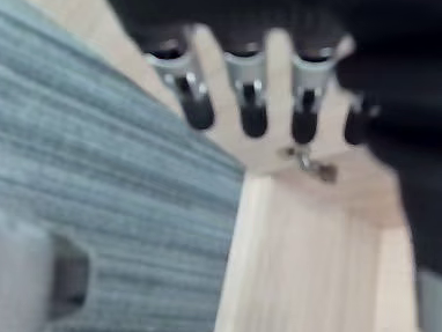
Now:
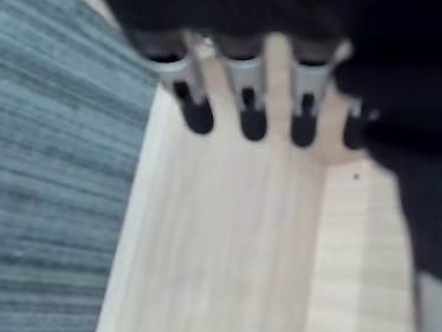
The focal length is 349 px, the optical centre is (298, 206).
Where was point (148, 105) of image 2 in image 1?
[238, 197]
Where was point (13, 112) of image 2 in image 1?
[148, 218]
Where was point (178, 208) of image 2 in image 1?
[265, 284]
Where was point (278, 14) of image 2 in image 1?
on the gripper
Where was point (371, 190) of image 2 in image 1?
hidden
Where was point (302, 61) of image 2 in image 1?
on the gripper
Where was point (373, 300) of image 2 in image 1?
out of view
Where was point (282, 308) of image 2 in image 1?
out of view
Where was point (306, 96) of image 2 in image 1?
on the gripper
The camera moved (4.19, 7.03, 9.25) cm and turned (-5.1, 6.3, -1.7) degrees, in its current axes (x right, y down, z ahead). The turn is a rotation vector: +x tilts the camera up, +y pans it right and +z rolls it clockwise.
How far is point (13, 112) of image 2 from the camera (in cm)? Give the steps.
In image 1: (148, 218)
Lens distortion: small
With the camera's turn undone = (148, 218) rotated by (5.1, -6.3, 1.7) degrees = (100, 181)
Shift in x = 100 − 13 = 87 px
Pixels from centre = 100 − 298 = -198 px
Depth = (focal length × move right − pixels from centre × move ahead) / shift = (349 × 4.19 − (-198) × 9.25) / 87 = (1462.31 − (-1831.5)) / 87 = 3293.81 / 87 = 37.9 cm
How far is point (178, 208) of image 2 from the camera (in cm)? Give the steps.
In image 1: (265, 284)
Lens distortion: small
With the camera's turn undone = (265, 284) rotated by (5.1, -6.3, 1.7) degrees = (225, 251)
Shift in x = 225 − 178 = 47 px
Pixels from centre = 225 − 298 = -73 px
Depth = (focal length × move right − pixels from centre × move ahead) / shift = (349 × 4.19 − (-73) × 9.25) / 47 = (1462.31 − (-675.25)) / 47 = 2137.56 / 47 = 45.5 cm
